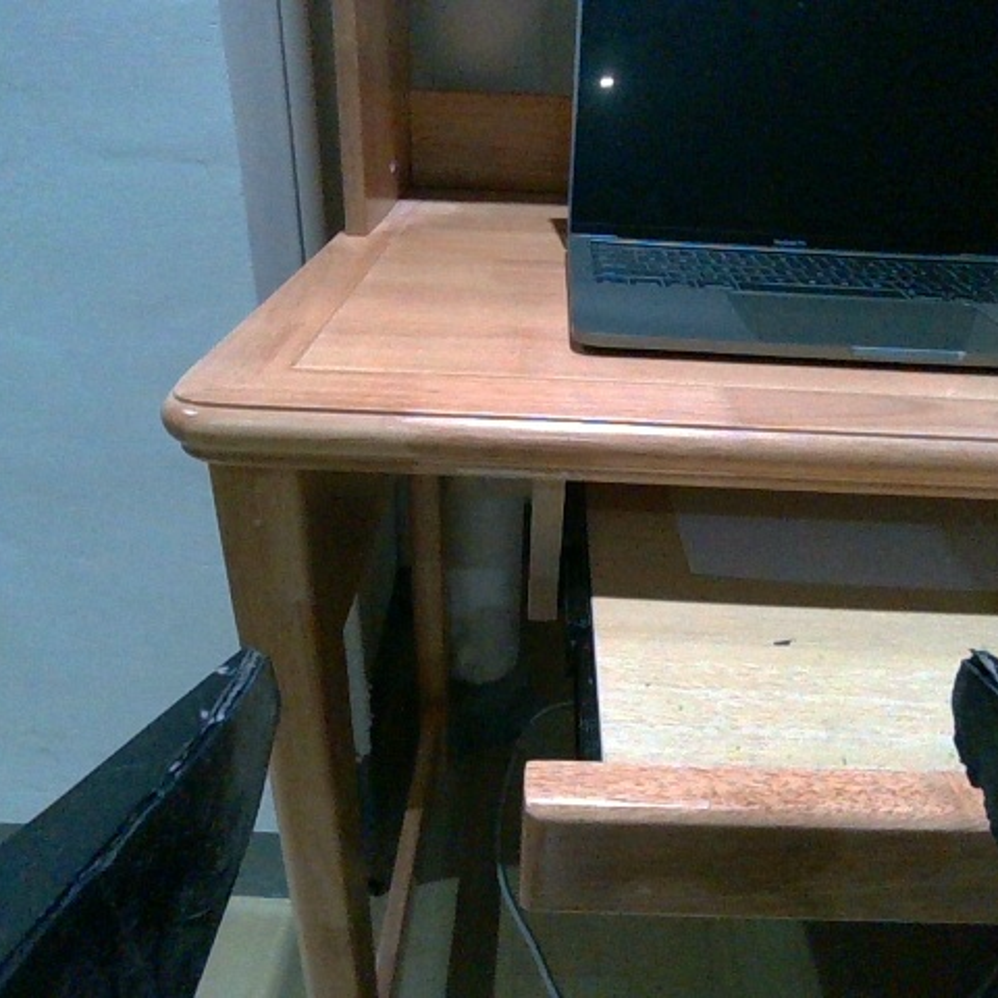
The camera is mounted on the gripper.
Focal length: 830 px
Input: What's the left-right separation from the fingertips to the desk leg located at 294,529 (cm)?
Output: 11.6 to the left
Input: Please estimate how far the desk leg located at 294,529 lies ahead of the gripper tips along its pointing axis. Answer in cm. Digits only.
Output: 22.7
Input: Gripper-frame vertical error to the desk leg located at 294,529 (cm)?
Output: 11.5 down
